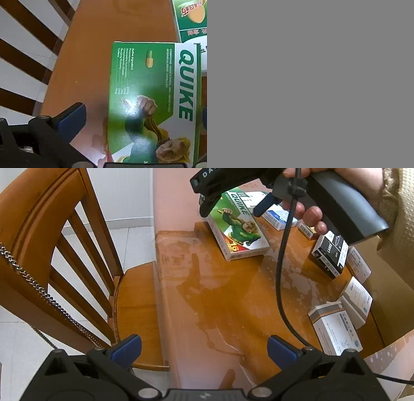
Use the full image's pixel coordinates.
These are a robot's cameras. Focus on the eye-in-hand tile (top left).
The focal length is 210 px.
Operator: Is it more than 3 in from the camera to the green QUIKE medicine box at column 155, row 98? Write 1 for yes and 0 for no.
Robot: 1
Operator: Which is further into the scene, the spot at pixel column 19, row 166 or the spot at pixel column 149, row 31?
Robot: the spot at pixel column 149, row 31
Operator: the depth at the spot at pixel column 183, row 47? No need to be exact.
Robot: 6 in
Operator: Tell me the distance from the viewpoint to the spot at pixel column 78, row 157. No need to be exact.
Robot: 3 in
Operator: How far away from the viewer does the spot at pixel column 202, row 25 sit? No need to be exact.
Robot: 7 in
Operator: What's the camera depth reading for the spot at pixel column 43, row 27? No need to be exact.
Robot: 17 in
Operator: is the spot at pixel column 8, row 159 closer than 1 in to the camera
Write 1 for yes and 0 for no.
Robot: 0
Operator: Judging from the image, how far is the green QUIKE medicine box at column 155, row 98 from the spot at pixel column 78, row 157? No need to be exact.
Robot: 4 in
